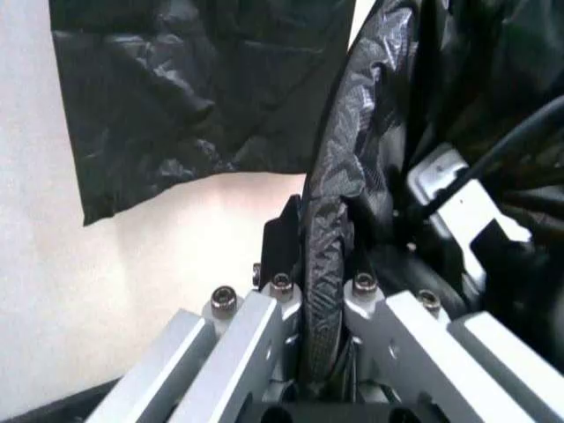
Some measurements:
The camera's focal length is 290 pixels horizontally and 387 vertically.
- Which one is more in the foreground, the spot at column 241, row 181 or the garbage bag at pixel column 353, row 140? Use a full sentence.
- Comparing the spot at column 241, row 181 and the garbage bag at pixel column 353, row 140, the smaller distance from the camera belongs to the garbage bag at pixel column 353, row 140.
- Need the closer of the spot at column 76, row 182 and the spot at column 110, row 267 to the camera. Use a full sentence.
- Checking the spot at column 76, row 182 against the spot at column 110, row 267, the one with less depth is the spot at column 76, row 182.
- Which object lies further away from the lens, the spot at column 250, row 158 or the spot at column 222, row 69? Use a full sentence.
- Checking the spot at column 250, row 158 against the spot at column 222, row 69, the farther from the camera turns out to be the spot at column 250, row 158.
- In this picture, how far from the camera is the spot at column 266, row 102 in centimeters? Use a full sentence.
- Seen from the camera, the spot at column 266, row 102 lies at a depth of 35.9 centimeters.
- Would you say the spot at column 359, row 56 sits under 5 centimeters away from the camera? (yes/no)
- No
- Distance, the spot at column 222, row 69 to the garbage bag at pixel column 353, row 140 in centimeters? Reply in plain English.
- Straight-line distance, the spot at column 222, row 69 to the garbage bag at pixel column 353, row 140: 26.0 centimeters.
